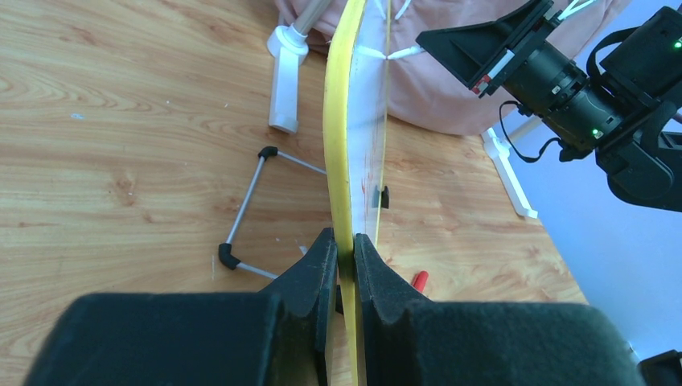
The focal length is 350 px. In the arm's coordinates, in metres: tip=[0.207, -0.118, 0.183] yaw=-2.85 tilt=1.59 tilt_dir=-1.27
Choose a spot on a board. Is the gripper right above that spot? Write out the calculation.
Board: pixel (349, 195)
Spot straight below the gripper: (219, 348)
Error right in the picture ≈ -0.021 m (measured in the arm's xy plane; from this camera angle, the point appears right of the landing spot)
Error up in the picture ≈ -0.011 m (measured in the arm's xy plane; from this camera angle, the point appears above the landing spot)
Picture right, in the arm's axes = (cos(yaw), sin(yaw)) = (cos(-2.85), sin(-2.85)) = (-0.958, -0.287)
Picture up, in the arm's axes = (-sin(yaw), cos(yaw)) = (0.287, -0.958)
Move = error right * picture right + error up * picture up = -0.021 * (-0.958, -0.287) + (-0.011) * (0.287, -0.958) = (0.017, 0.017) m
Goal = tip + move = (0.207, -0.118) + (0.017, 0.017) = (0.224, -0.101) m
Length of the move = sqrt(0.017^2 + 0.017^2) = 0.024 m
Lined up (within 0.02 m)? 0.024 >= 0.02, so no
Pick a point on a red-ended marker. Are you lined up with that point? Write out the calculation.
Red-ended marker: pixel (422, 277)
Spot straight below the gripper: (219, 348)
Error right in the picture ≈ 0.221 m
Error up in the picture ≈ 0.125 m
Picture right, in the arm's axes = (cos(yaw), sin(yaw)) = (cos(-2.85), sin(-2.85)) = (-0.958, -0.287)
Picture up, in the arm's axes = (-sin(yaw), cos(yaw)) = (0.287, -0.958)
Move = error right * picture right + error up * picture up = 0.221 * (-0.958, -0.287) + 0.125 * (0.287, -0.958) = (-0.176, -0.183) m
Goal = tip + move = (0.207, -0.118) + (-0.176, -0.183) = (0.031, -0.301) m
Length of the move = sqrt((-0.176)^2 + (-0.183)^2) = 0.254 m
Lined up (within 0.02 m)? 0.254 >= 0.02, so no
